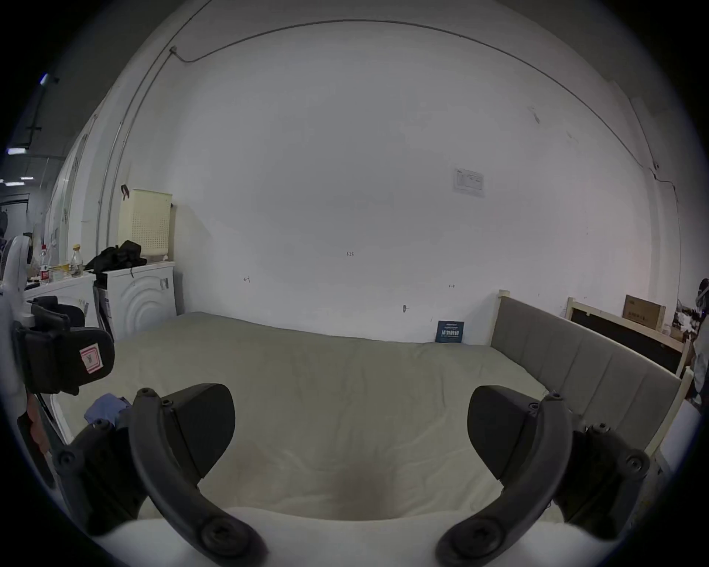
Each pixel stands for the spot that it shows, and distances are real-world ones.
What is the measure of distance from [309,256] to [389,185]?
1.978 feet

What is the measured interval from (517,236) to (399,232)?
80.8 centimetres

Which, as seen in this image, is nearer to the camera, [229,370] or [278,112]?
[229,370]

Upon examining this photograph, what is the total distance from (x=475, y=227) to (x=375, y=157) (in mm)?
715

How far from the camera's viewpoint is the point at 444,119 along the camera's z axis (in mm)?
990

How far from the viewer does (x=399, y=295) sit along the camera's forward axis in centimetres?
116.7

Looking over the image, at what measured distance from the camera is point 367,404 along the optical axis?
59.8 centimetres

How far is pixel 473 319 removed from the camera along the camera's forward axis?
116.0 centimetres

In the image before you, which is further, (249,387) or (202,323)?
(202,323)

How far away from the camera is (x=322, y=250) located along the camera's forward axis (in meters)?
1.158

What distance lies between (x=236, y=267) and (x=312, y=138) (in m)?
0.935

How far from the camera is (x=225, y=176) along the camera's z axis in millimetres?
1124

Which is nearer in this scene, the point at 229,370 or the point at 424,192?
the point at 229,370

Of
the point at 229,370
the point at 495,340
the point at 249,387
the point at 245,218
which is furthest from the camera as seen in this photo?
the point at 245,218

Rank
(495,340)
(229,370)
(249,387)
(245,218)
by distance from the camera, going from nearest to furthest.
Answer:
1. (249,387)
2. (229,370)
3. (495,340)
4. (245,218)

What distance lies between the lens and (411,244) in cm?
112.6

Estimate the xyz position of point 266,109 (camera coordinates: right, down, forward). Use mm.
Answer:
(-605, -1204, 1034)

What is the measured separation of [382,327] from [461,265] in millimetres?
589

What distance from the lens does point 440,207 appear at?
3.561 feet

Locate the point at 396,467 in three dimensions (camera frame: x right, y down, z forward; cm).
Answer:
(9.7, 42.7, 36.1)

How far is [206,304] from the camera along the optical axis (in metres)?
1.249

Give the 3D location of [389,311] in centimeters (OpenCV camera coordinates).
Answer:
(20.1, 15.9, 118.1)

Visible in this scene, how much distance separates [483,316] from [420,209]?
76.9 centimetres
